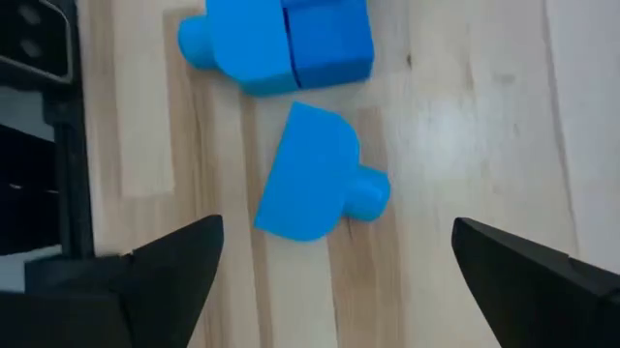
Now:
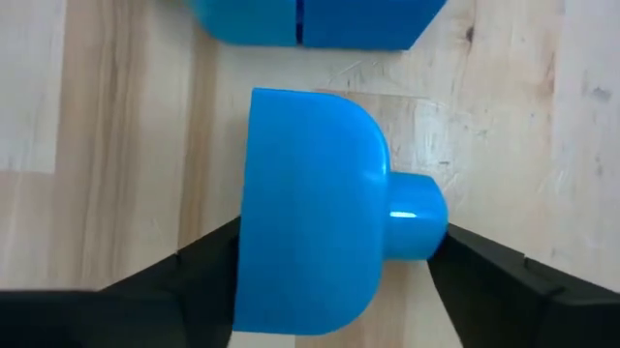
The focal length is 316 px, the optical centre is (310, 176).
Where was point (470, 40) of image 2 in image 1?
[409, 62]
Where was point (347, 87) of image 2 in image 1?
[337, 108]
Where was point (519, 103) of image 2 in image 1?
[451, 96]
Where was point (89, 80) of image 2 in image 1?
[185, 135]
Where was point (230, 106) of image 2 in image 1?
[267, 135]
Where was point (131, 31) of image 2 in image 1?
[204, 102]
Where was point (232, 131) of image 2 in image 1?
[271, 149]
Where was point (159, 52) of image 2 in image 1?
[221, 111]
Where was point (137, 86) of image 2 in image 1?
[212, 133]
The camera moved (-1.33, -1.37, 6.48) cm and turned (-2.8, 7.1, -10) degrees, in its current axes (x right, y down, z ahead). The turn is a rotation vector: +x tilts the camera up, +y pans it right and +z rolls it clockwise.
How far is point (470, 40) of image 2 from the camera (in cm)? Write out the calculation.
In image 1: (409, 62)
Lens distortion: small
Without the rotation = (409, 62) rotated by (2.8, -7.1, 10) degrees = (388, 64)
Parallax in x = 388 - 470 = -82 px
Pixels from centre = 388 - 310 = 78 px
Depth = (focal length * move right - pixels from centre * move ahead) / parallax = (316 * (-1.33) - 78 * 6.48) / (-82) = (-420.28 - 505.44) / (-82) = -925.72 / (-82) = 11.3 cm
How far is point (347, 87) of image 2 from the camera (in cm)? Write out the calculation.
In image 1: (337, 108)
Lens distortion: small
Without the rotation = (337, 108) rotated by (2.8, -7.1, 10) degrees = (311, 94)
Parallax in x = 311 - 347 = -36 px
Pixels from centre = 311 - 310 = 1 px
Depth = (focal length * move right - pixels from centre * move ahead) / parallax = (316 * (-1.33) - 1 * 6.48) / (-36) = (-420.28 - 6.48) / (-36) = -426.76 / (-36) = 11.9 cm
